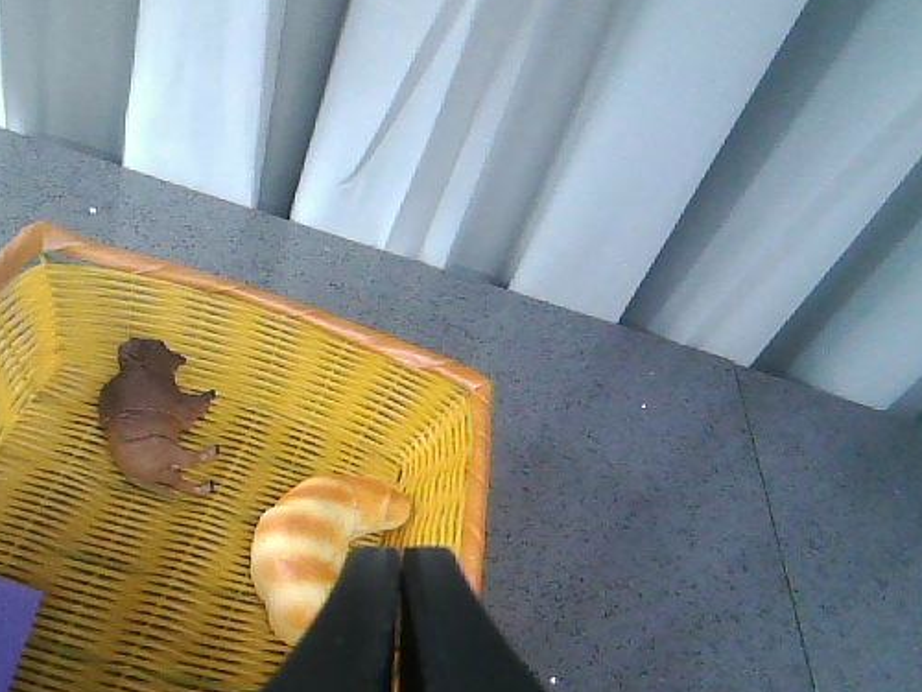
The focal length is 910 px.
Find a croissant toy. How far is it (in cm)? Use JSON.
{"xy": [305, 532], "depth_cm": 45.9}
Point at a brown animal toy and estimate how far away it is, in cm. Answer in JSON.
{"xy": [144, 412], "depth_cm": 49.1}
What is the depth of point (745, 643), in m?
0.562
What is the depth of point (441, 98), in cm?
61.3
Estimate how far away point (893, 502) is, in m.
0.699
